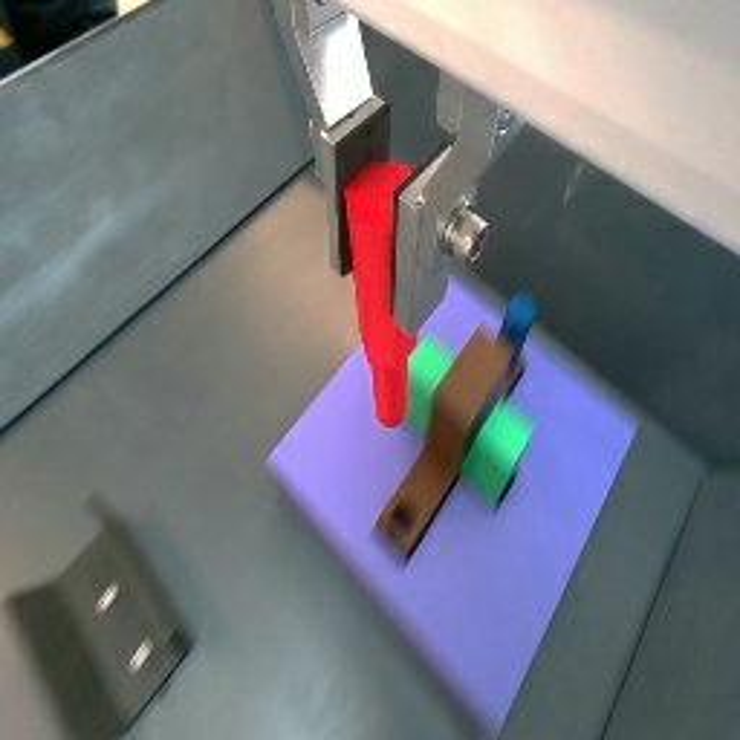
the spot at column 709, row 559 depth estimate	37.5 centimeters
less depth (the board located at column 513, row 579 vs the spot at column 617, row 423)	the board located at column 513, row 579
the spot at column 82, row 70-the spot at column 362, row 643 closer to camera	the spot at column 362, row 643
range the board located at column 513, row 579 to the blue hexagonal peg located at column 524, row 316	15.4 centimeters
the spot at column 646, row 550 camera depth	40.2 centimeters
the blue hexagonal peg located at column 524, row 316 camera range	36.3 centimeters
measured depth of the spot at column 406, row 449	38.6 centimeters
the spot at column 617, row 423 → the spot at column 406, row 449 length	18.9 centimeters
